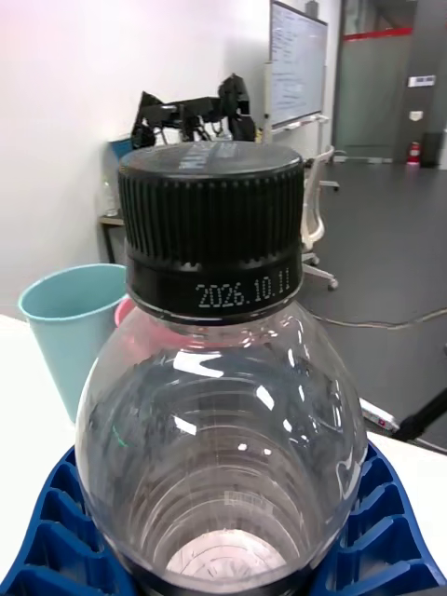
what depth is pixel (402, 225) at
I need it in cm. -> 356.0 cm.
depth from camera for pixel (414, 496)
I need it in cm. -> 44.7 cm.
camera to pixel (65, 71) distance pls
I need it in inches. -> 65.7 in.
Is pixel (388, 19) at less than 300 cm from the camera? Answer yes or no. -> No.
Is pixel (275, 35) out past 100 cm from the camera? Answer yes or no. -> Yes.
